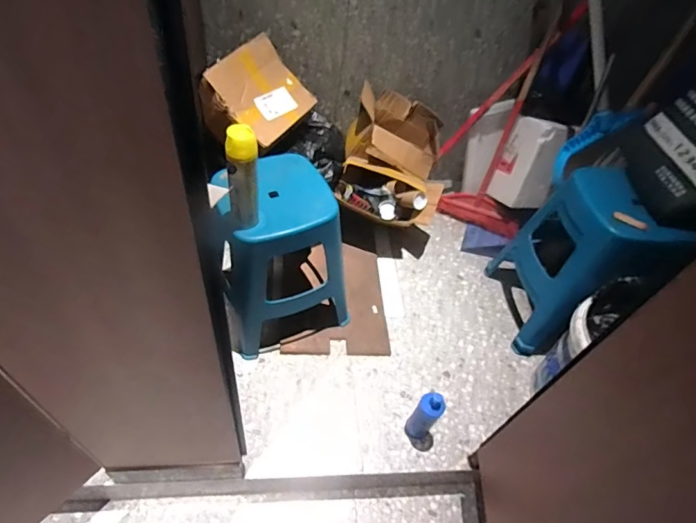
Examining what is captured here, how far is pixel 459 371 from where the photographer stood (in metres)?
1.34

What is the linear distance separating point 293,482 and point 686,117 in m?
1.33

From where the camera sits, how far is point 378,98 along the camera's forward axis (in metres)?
1.54

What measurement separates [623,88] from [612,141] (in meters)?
0.19

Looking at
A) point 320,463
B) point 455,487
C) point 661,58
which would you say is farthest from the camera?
point 661,58

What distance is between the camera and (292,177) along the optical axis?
113.2cm

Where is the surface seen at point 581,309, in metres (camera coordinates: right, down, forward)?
(0.574, 0.123, 1.160)

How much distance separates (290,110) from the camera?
132.2 centimetres

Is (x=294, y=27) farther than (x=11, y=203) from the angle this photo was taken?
Yes

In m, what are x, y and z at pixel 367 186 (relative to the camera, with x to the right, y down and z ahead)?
(0.059, -0.249, 1.521)

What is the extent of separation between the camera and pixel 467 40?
1.45 meters

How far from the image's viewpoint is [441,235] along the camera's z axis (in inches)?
65.87

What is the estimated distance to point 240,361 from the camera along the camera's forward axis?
49.67 inches

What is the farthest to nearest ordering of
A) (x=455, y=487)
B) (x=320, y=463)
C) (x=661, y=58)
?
(x=661, y=58) → (x=455, y=487) → (x=320, y=463)

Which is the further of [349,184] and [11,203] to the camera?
[349,184]

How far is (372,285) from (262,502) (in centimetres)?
71.7

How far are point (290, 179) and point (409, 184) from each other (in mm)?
493

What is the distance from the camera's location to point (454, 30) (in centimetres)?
141.4

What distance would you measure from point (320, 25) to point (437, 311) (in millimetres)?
949

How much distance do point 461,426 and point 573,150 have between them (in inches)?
33.28

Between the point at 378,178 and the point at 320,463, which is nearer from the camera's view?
the point at 320,463

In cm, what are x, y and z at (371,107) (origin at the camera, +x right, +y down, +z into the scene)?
(6.7, -49.6, 148.2)

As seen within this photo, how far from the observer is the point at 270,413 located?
3.899ft
